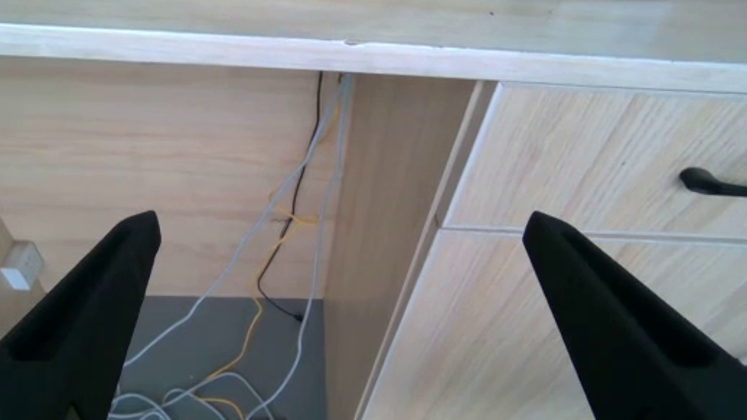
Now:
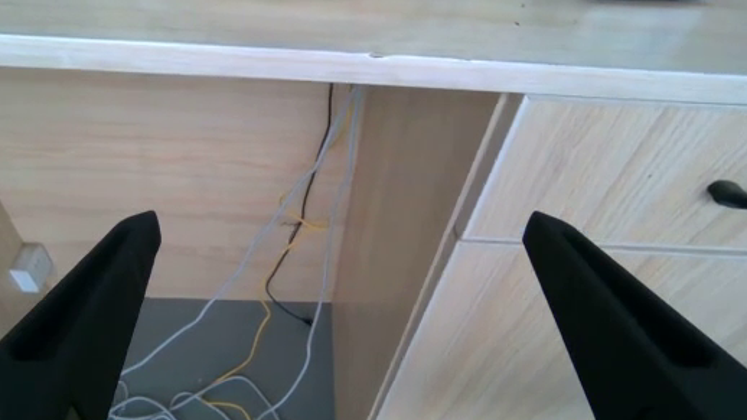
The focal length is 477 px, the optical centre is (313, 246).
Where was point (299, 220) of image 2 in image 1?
[289, 215]
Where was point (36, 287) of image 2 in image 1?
[27, 285]
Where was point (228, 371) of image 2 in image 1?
[220, 368]
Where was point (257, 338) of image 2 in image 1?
[249, 334]
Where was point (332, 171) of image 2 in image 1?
[322, 166]
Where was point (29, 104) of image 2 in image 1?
[18, 100]
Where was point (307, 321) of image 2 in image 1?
[298, 317]
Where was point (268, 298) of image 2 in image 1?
[260, 294]
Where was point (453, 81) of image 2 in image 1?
[428, 69]
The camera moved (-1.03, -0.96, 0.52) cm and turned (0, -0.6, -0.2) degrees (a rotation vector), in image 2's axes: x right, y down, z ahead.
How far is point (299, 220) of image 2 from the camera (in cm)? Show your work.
Same point in image 1: (289, 215)
Lens distortion: small
With the camera's turn undone = (289, 215) rotated by (0, 0.6, 0.2) degrees = (294, 215)
Disparity in x = 294 - 299 = -5 px, too small to triangulate
Depth: about 110.6 cm
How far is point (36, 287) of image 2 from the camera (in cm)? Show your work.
Same point in image 1: (27, 285)
Lens distortion: small
With the camera's turn undone = (27, 285) rotated by (0, 0.6, 0.2) degrees = (34, 284)
Disparity in y = 284 - 287 = -3 px, too small to triangulate
Depth: about 115.7 cm
